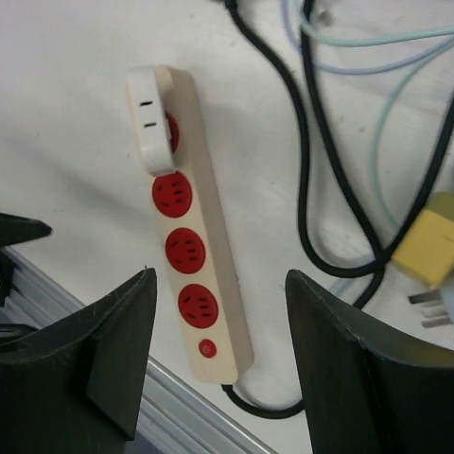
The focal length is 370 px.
(1) For a viewer looking at a mirror reflection of this photo, which item sits on the left-hand side, the cream power strip or the plug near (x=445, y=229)?
Options: the cream power strip | the plug
Solution: the plug
(2) Going to the plug after the red power button near (x=207, y=347), would the gripper head right or left?
Options: right | left
Solution: right
(3) Which of the cream power strip or the plug could the wrist camera touch with a shorter straight move?
Options: the cream power strip | the plug
Solution: the plug
(4) Working up from the photo's lower edge, would the plug be met later than the red power button near (x=207, y=347)?
Options: no | yes
Solution: yes
